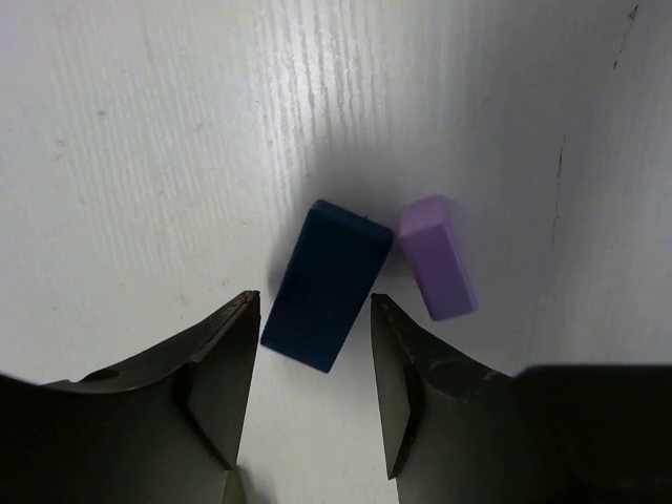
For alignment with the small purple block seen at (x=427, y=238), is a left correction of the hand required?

Nope.

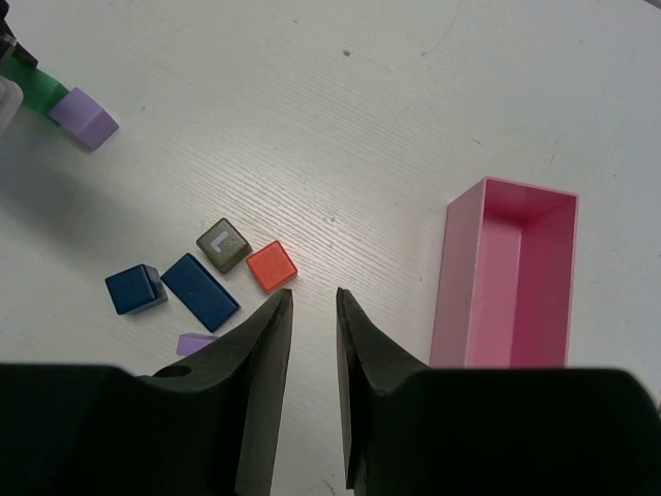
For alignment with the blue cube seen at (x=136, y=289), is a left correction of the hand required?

Yep.

